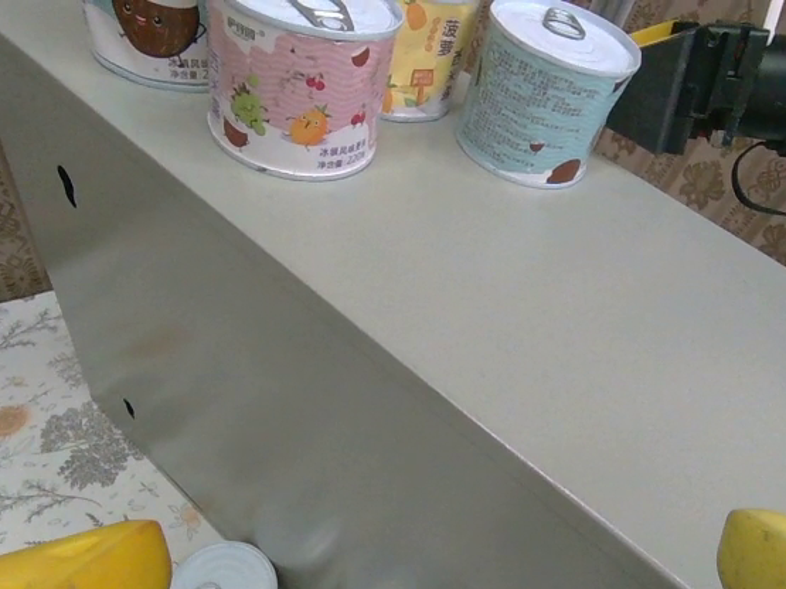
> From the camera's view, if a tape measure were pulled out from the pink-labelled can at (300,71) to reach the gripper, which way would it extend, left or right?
right
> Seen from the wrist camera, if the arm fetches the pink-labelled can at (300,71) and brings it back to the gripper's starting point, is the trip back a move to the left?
no
